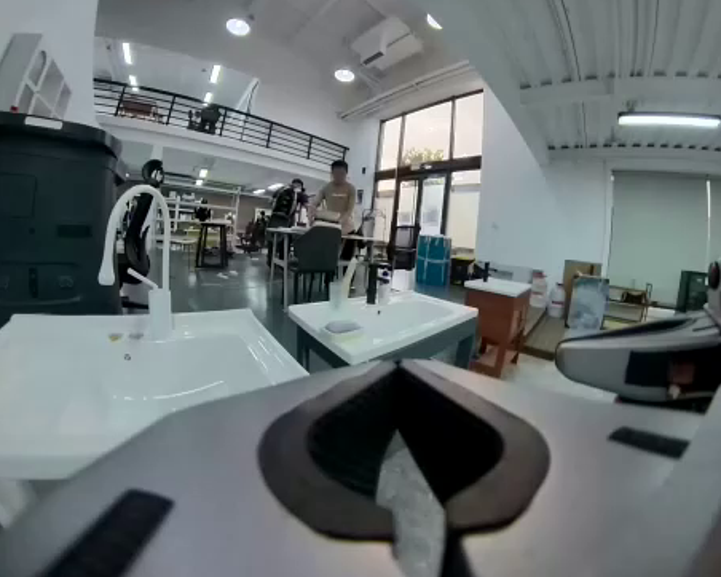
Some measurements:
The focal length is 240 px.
Estimate the distance from the camera to point (184, 257). Report lengths in metres. Digits only.
3.73

How far off is point (490, 298) from whoever took this picture, in metres? Digits only.
1.59

Is point (567, 306) nearer to the point the photo was taken from than point (476, 239)? (yes/no)
yes

camera to point (374, 62) distance pls
Report lengths in metres. Digits only.
3.88

Given 3 m, is point (241, 265) nearer the camera than that? (yes/no)
no

